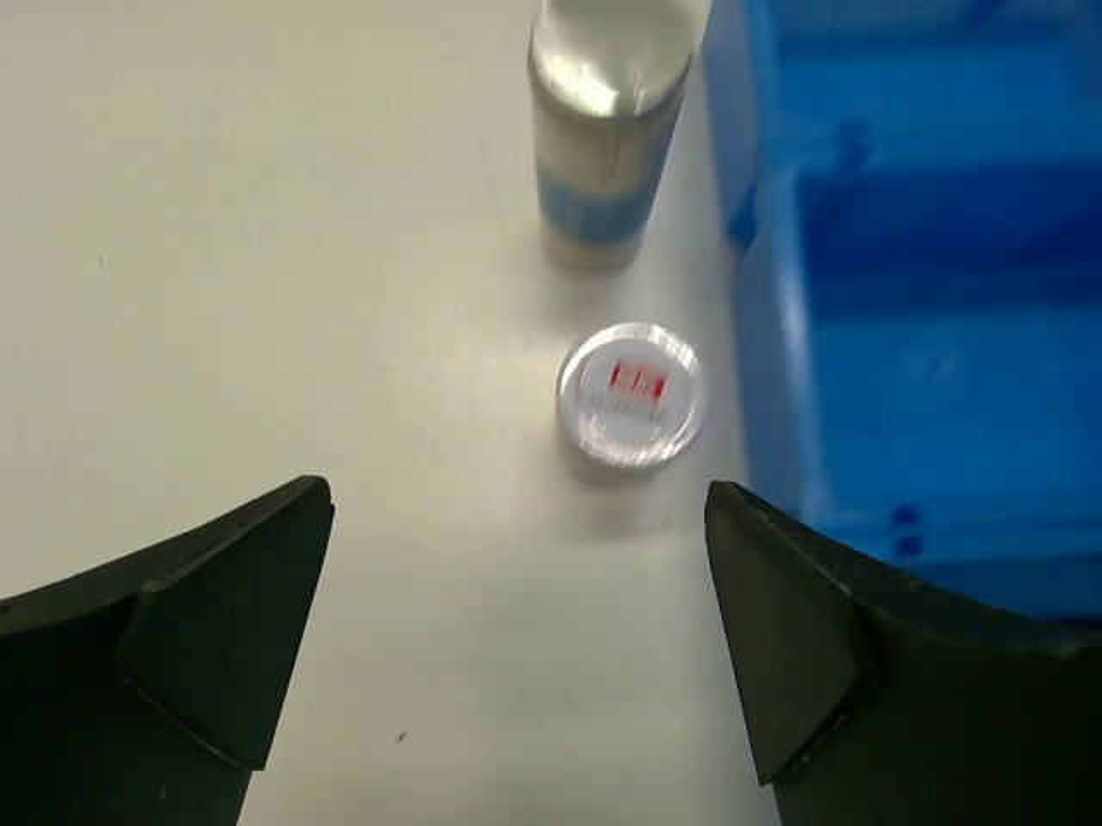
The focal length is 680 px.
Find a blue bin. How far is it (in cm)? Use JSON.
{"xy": [908, 147], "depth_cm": 26.4}
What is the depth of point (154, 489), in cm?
36.5
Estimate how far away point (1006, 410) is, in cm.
35.2
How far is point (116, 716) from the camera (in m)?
0.077
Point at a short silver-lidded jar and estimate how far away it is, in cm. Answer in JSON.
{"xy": [632, 388], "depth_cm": 26.7}
